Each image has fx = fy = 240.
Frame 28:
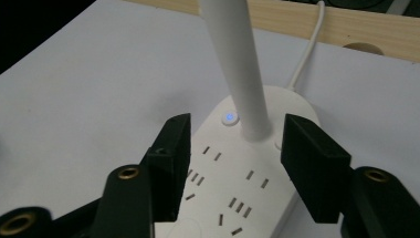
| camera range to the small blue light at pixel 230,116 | 8.4 inches |
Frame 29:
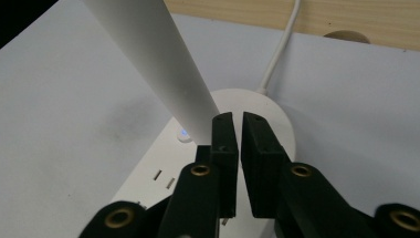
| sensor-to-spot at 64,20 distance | 17.1 inches |
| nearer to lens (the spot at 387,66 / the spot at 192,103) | the spot at 192,103 |
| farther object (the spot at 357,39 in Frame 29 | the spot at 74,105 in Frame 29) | the spot at 74,105 in Frame 29 |
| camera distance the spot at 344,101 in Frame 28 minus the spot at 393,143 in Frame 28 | 1.3 inches |
